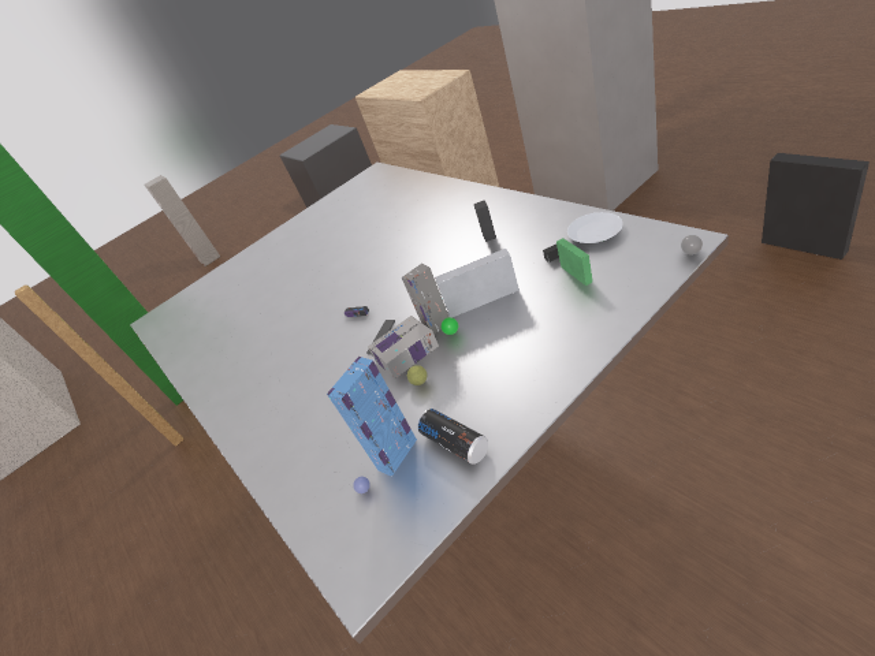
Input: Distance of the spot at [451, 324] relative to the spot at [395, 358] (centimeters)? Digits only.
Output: 15.0
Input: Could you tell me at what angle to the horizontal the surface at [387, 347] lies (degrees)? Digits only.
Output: 0
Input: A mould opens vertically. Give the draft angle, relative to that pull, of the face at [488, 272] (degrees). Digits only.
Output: 1
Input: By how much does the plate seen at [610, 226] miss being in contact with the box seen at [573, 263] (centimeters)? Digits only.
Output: 6.7
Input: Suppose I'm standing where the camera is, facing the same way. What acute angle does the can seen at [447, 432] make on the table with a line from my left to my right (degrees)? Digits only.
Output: 42
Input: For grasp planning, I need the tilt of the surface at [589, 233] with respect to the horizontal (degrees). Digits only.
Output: 0
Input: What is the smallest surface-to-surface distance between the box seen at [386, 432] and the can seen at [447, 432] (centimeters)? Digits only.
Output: 1.2
